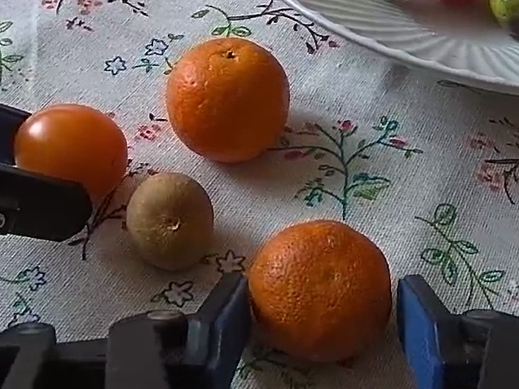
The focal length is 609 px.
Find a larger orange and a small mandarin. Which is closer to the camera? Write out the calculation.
Larger orange: at (225, 101), depth ≈ 18.2 cm
Small mandarin: at (317, 288), depth ≈ 14.2 cm
Comparison: 14.2 < 18.2
Closer to the camera: small mandarin
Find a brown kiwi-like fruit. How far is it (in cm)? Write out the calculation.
Location: (169, 221)
Edges: (169, 173), (169, 270)
Size in pixels = 270 - 173 = 97 px
Real size ≈ 2.8 cm
Distance from the camera = focal length * real size / size in pixels = 609 * 2.8 / 97 = 17.6 cm
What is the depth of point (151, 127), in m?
0.21
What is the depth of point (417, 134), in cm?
21.5
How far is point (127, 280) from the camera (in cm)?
16.9
